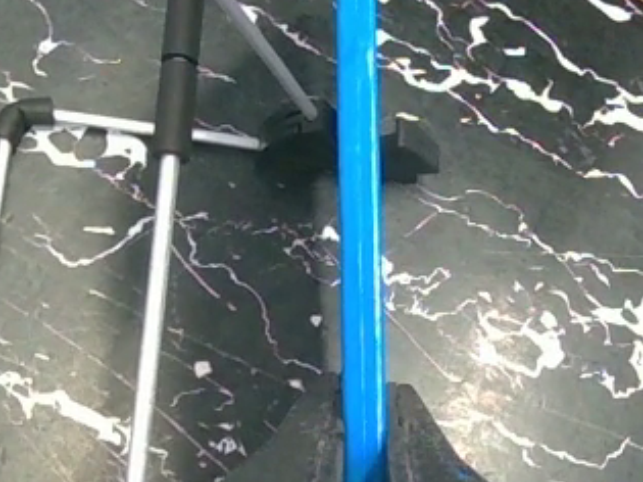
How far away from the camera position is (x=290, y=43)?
0.388m

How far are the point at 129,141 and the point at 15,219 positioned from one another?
0.053 m

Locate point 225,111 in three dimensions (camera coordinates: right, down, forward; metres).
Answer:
(-0.038, -0.052, 0.369)

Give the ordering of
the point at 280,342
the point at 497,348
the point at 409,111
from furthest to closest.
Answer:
the point at 409,111 → the point at 497,348 → the point at 280,342

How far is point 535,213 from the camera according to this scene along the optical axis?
0.393m

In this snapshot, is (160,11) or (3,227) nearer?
(3,227)

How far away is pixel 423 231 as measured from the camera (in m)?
0.375

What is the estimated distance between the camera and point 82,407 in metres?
0.318

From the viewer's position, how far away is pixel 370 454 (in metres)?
0.116

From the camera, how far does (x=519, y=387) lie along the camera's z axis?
0.364 meters

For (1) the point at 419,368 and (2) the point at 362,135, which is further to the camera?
(1) the point at 419,368

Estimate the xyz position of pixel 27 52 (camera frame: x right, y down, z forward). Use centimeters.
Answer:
(-11.4, -7.3, 35.6)

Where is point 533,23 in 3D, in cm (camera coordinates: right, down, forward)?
(10.3, -10.4, 42.6)

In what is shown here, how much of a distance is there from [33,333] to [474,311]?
0.573ft

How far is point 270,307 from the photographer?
34.7 centimetres

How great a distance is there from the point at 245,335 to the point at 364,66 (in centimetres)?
22.7

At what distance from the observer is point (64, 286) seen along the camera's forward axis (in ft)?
1.082

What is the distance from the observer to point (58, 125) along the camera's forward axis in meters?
0.348

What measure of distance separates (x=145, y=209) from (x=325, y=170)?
0.075 meters

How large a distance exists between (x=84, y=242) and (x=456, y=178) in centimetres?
15.9

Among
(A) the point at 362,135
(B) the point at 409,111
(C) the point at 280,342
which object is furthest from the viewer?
(B) the point at 409,111

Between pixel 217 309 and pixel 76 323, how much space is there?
0.052 metres

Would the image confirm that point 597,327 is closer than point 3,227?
No
